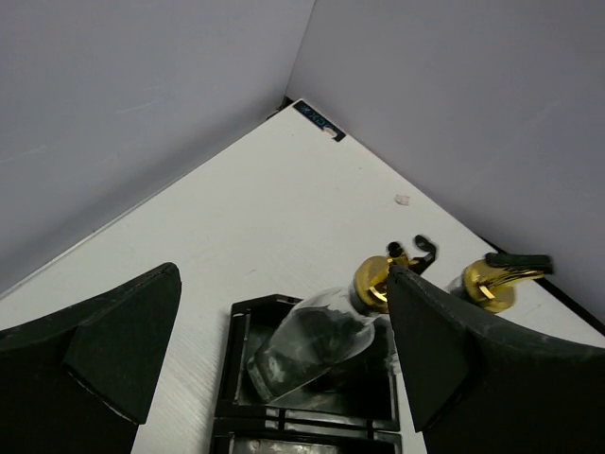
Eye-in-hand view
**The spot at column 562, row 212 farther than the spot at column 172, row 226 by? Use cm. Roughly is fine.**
Approximately 10 cm.

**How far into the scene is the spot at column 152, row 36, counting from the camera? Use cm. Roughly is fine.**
Approximately 36 cm.

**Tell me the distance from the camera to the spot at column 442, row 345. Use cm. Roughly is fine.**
Approximately 9 cm.

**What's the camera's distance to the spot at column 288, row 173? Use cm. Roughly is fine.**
Approximately 60 cm.

